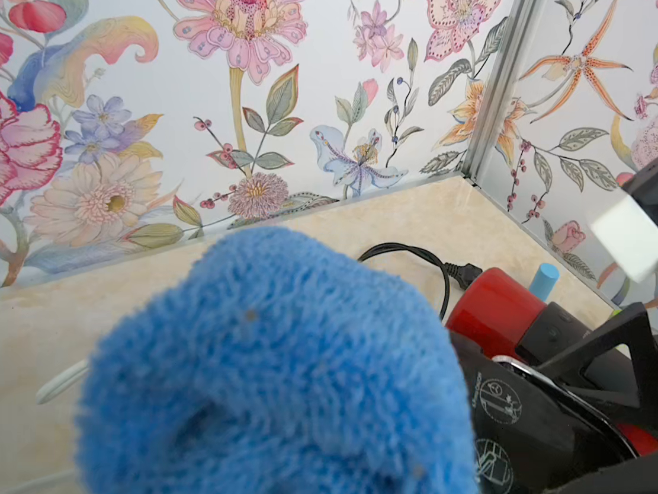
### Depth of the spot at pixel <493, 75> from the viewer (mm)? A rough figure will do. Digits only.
708

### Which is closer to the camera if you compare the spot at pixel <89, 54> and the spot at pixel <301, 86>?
spot at pixel <89, 54>

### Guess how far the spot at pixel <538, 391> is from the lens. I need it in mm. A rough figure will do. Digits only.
200

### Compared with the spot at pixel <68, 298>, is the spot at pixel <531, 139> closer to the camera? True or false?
False.

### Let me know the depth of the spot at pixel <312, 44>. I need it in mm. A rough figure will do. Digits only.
525

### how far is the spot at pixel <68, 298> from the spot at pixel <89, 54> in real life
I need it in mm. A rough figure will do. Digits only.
253

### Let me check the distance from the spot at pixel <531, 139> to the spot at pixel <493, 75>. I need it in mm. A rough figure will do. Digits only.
140

